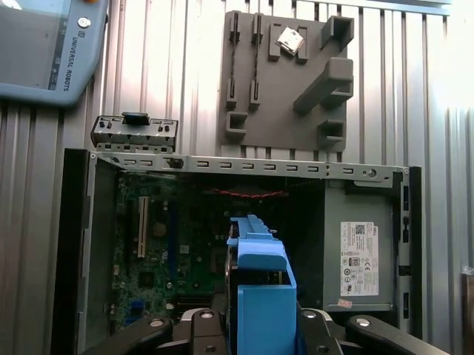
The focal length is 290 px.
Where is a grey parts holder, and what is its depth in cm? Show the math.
Position in the image: (284, 100)
Edges: (221, 78), (352, 84)
Size in the image = √((352 − 221)² + (84 − 78)²) = 131 px
True size ≈ 20.2 cm
Depth = focal length × true size ÷ size in the image = 290 × 20.2 ÷ 131 = 44.7 cm
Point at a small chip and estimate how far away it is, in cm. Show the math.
Position in the image: (290, 40)
Edges: (281, 34), (299, 46)
Size in the image = √((299 − 281)² + (46 − 34)²) = 22 px
True size ≈ 3.4 cm
Depth = focal length × true size ÷ size in the image = 290 × 3.4 ÷ 22 = 44.8 cm
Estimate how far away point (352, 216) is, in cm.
31.2
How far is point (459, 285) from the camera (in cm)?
48.9
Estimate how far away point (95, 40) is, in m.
0.420
